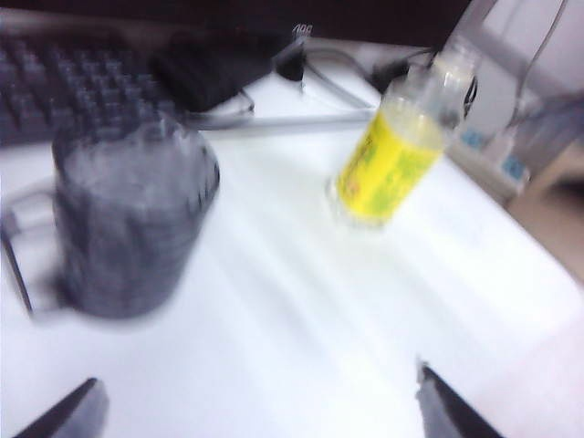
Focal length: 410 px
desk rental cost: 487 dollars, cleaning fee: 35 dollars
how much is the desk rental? 487 dollars
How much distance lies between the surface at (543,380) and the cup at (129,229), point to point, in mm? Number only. 354
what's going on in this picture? it's a blurry view of a white desk with a dark grey cup-like container, a clear bottle with a yellow label, a black keyboard and part of a monitor, with dark gripper tips at the bottom edge.
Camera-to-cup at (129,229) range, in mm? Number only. 185
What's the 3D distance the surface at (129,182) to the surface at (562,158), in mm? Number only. 587
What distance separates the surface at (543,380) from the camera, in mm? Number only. 352
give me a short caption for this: blurry desk seen from a gripper
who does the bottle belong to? can't tell from the photo
